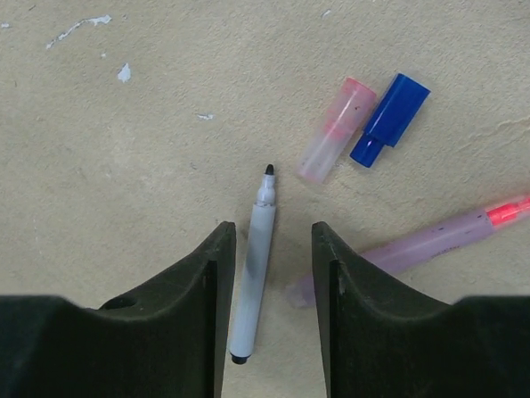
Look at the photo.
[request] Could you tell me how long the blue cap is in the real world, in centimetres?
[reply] 3.3
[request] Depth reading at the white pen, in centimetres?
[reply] 15.2
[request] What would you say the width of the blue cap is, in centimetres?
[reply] 1.2
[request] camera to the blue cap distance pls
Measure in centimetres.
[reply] 12.9
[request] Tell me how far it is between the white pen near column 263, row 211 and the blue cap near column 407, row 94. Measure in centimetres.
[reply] 6.8
